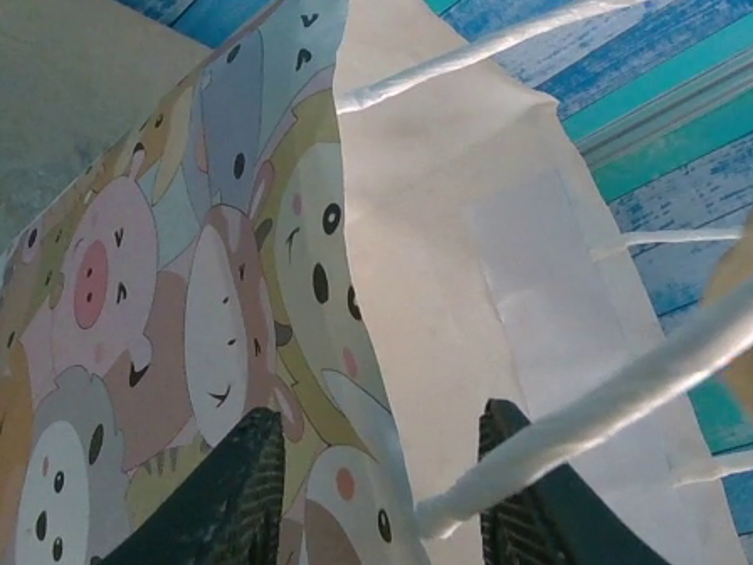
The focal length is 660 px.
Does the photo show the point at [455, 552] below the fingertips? yes
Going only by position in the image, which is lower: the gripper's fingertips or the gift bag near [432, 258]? the gripper's fingertips
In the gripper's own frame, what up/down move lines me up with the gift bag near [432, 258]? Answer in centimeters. 6.6 down
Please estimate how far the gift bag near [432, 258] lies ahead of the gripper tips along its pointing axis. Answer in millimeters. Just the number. 159
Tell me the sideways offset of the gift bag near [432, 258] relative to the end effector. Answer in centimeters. 2.1 right
